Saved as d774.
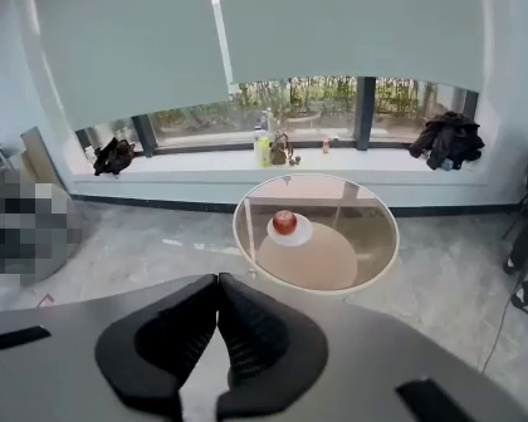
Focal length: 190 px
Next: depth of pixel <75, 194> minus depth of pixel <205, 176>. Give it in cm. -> Close to 30.8 cm.
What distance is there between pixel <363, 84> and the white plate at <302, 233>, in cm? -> Roughly 112.2 cm in a straight line.
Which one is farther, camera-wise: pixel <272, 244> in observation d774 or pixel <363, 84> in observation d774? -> Pixel <363, 84> in observation d774, by depth.
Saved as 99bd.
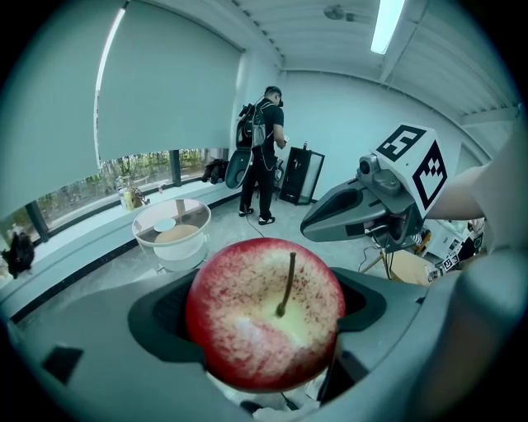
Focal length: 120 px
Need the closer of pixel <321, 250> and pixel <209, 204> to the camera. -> The nearer one is pixel <321, 250>.
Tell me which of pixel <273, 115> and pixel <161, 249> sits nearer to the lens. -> Looks like pixel <161, 249>.
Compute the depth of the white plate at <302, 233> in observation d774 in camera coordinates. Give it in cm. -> About 72.4 cm.
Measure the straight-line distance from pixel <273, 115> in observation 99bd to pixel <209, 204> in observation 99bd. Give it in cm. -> Looks like 160.3 cm.
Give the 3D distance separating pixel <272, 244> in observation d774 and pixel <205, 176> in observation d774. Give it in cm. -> Best guess: 85.7 cm.
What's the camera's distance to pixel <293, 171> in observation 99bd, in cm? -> About 255.4 cm.
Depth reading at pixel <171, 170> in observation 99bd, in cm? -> Depth: 150.4 cm.
